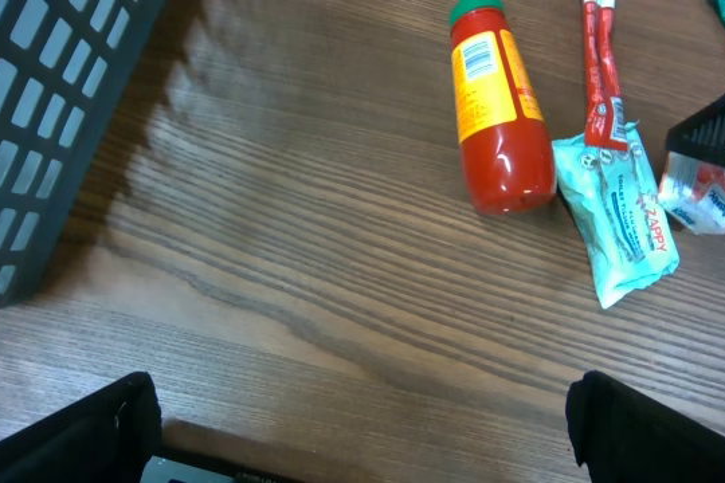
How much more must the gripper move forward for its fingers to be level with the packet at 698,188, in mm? approx. 215 mm
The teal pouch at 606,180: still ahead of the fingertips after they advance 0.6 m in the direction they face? no
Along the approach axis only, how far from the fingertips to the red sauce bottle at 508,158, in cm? approx. 20.8 cm
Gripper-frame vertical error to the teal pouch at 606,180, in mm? 25 mm down
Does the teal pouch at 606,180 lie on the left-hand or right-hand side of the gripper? right
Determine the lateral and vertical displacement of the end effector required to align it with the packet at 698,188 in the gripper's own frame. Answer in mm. 229 mm to the right / 25 mm down
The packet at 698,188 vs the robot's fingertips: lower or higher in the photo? higher
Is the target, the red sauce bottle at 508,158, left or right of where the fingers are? right
